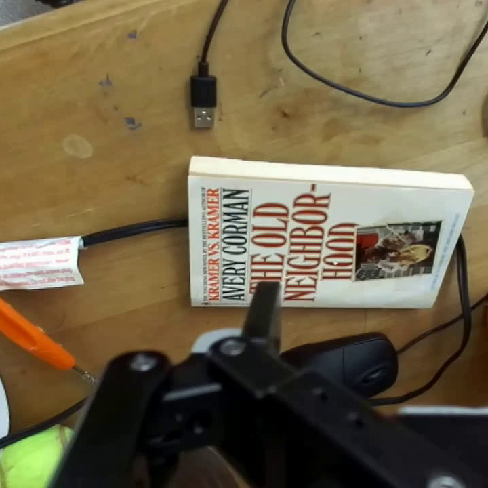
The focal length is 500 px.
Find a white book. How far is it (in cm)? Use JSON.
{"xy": [289, 230], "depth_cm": 31.7}
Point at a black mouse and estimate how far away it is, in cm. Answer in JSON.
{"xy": [349, 362], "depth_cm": 38.0}
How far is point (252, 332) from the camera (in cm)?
12.6
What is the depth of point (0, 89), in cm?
28.0
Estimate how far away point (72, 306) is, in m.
0.353
